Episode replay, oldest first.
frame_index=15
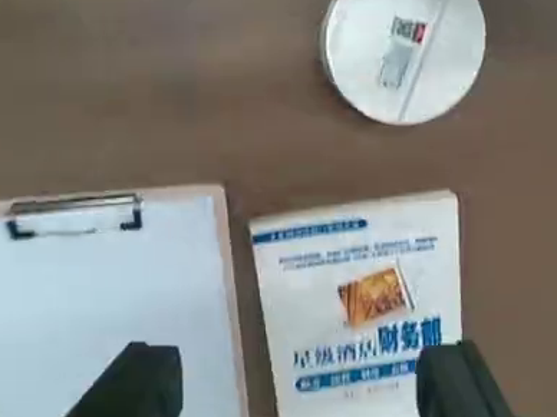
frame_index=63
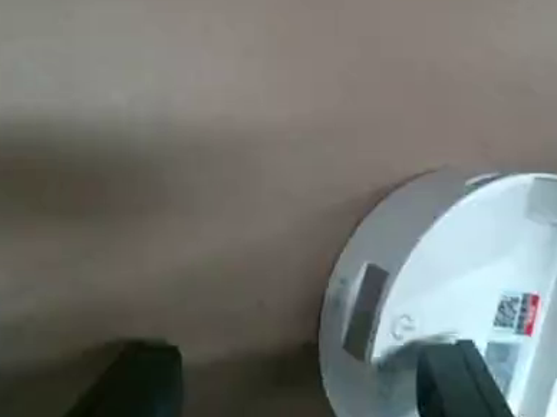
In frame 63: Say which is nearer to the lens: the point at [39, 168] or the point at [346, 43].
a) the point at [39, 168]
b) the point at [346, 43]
a
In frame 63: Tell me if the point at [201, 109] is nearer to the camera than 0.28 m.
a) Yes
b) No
a
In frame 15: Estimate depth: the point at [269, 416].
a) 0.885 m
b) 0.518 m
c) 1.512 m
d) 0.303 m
b
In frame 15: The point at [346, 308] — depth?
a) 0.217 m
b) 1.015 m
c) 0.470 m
c
